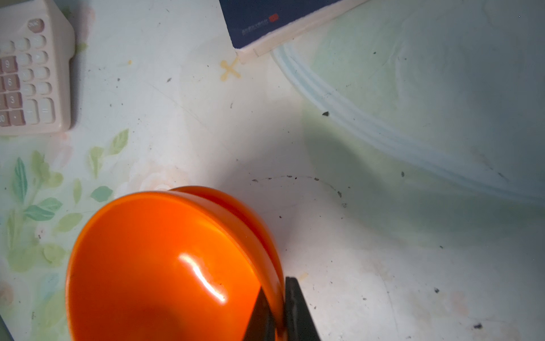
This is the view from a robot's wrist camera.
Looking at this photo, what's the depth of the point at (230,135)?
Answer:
0.170 m
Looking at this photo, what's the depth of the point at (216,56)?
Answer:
0.176 m
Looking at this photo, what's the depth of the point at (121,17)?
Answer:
0.199 m
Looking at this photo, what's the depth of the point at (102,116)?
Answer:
0.200 m
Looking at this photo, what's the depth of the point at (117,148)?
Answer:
0.195 m
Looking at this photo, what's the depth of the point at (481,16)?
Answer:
0.134 m
